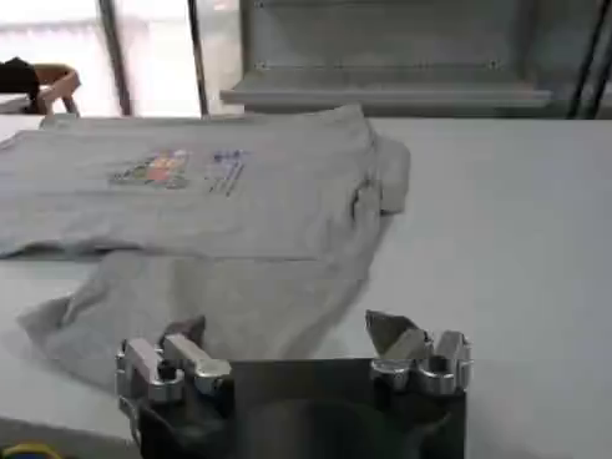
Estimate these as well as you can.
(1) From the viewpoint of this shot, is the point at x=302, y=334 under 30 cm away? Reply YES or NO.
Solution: YES
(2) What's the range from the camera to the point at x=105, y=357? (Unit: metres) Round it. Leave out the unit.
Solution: 0.22
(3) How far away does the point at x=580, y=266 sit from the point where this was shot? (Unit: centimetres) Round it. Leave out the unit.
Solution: 31
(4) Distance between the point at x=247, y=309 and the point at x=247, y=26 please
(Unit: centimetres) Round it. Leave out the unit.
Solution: 145
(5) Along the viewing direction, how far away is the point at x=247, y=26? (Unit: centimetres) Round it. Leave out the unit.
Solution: 148
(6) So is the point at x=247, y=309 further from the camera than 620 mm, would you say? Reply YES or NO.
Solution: NO
